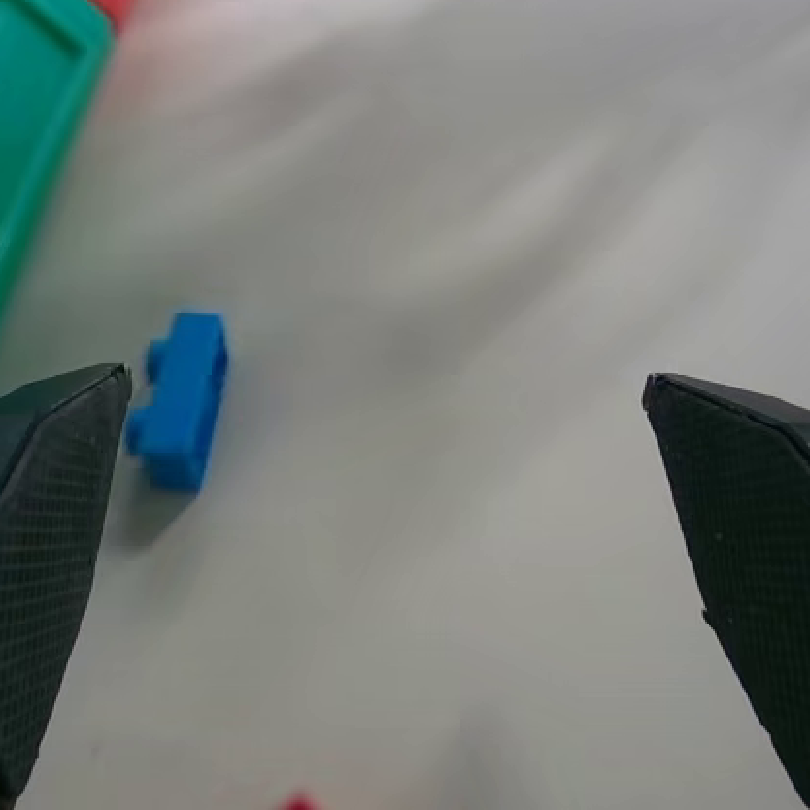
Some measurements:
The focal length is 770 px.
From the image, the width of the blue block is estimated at 0.6 in.
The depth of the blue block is 5.7 in.
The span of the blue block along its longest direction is 1.4 in.
